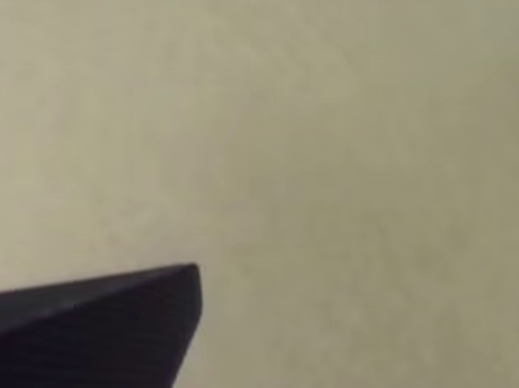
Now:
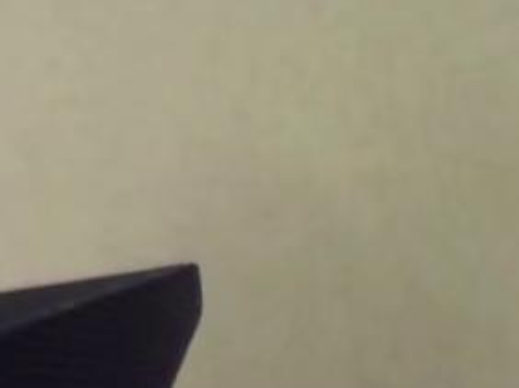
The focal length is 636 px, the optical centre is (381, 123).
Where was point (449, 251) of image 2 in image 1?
[336, 314]
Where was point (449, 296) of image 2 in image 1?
[340, 363]
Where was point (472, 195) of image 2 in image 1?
[357, 250]
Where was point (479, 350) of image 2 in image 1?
out of view
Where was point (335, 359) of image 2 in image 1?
out of view
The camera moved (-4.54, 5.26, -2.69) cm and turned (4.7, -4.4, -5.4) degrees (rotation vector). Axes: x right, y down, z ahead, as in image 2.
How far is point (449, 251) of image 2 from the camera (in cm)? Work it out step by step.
Match in image 1: (336, 314)
Lens distortion: too large to triangulate
Depth ≈ 32.9 cm
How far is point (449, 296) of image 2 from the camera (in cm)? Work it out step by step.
Match in image 1: (340, 363)
Lens distortion: too large to triangulate
Depth ≈ 31.7 cm
